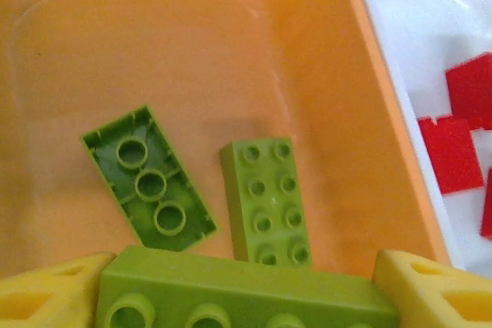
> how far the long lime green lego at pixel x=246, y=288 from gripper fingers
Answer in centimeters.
2.1
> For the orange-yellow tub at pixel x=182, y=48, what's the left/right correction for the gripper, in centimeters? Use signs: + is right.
-3.2
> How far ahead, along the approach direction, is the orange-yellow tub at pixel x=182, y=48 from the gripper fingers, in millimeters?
126
